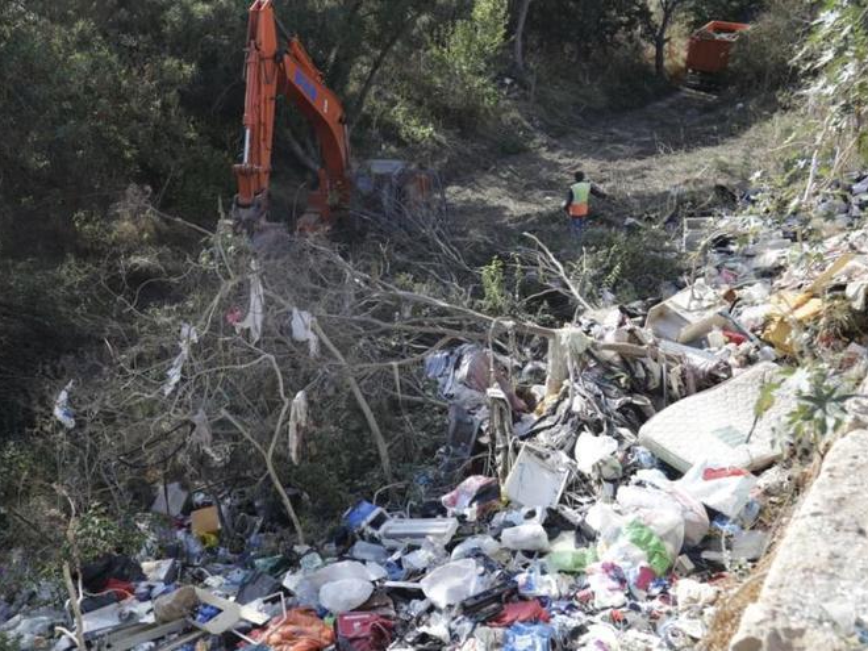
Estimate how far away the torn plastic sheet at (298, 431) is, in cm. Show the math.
Edges: (302, 390), (292, 463)
True size ≈ 37.0 cm
Apparent size = √((302 - 292)² + (463 - 390)²) = 74 px
Focal length ≈ 940 px
Depth = focal length × true size / apparent size = 940 × 37.0 / 74 = 470.0 cm
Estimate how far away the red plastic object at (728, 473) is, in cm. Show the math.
Edges: (702, 473), (748, 472)
True size ≈ 21.3 cm
Apparent size = √((748 - 702)² + (473 - 472)²) = 46 px
Depth = focal length × true size / apparent size = 940 × 21.3 / 46 = 435.3 cm
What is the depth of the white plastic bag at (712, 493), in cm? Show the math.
Edges: (692, 467), (749, 503)
True size ≈ 31.1 cm
Apparent size = √((749 - 692)² + (503 - 467)²) = 67 px
Depth = focal length × true size / apparent size = 940 × 31.1 / 67 = 436.3 cm
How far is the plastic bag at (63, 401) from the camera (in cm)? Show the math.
Edges: (67, 382), (70, 429)
True size ≈ 25.4 cm
Apparent size = √((70 - 67)² + (429 - 382)²) = 47 px
Depth = focal length × true size / apparent size = 940 × 25.4 / 47 = 508.0 cm
